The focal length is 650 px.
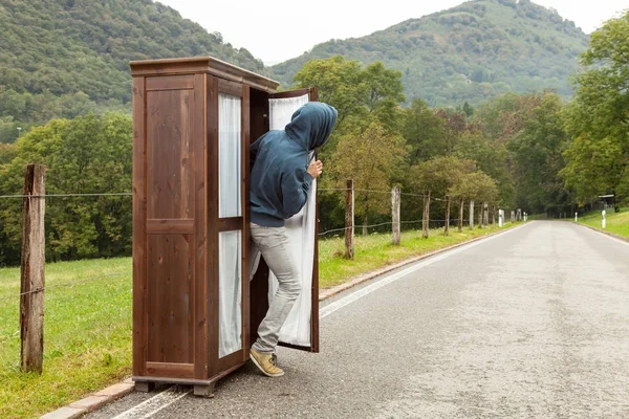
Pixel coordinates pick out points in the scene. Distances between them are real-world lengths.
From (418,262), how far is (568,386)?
386 inches

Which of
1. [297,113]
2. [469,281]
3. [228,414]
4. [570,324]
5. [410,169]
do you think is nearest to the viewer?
[228,414]

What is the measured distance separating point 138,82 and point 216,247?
1.29 metres

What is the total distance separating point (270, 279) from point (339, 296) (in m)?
3.60

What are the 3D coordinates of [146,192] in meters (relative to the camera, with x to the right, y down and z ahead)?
(-1.19, -0.12, 4.61)

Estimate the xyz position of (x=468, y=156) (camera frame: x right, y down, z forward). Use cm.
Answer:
(1779, -613, 7581)

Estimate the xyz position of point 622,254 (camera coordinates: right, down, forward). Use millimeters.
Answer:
(8519, 1234, 18125)

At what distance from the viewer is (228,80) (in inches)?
189

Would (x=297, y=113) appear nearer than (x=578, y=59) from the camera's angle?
Yes

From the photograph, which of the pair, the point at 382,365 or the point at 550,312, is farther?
the point at 550,312

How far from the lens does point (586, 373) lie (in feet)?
17.0

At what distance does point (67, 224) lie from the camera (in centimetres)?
5453

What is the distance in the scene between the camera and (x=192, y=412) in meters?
4.14

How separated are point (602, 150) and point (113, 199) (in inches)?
1621

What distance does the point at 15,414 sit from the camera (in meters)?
3.99

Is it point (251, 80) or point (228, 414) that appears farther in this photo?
point (251, 80)

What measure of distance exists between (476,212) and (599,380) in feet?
164

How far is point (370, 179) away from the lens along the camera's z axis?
161ft

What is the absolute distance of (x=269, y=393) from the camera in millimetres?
4586

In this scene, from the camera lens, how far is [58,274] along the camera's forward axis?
1049 inches

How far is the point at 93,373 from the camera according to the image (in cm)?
491

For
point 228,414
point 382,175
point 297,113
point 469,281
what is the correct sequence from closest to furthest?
point 228,414 < point 297,113 < point 469,281 < point 382,175

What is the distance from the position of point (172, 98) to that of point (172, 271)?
121cm
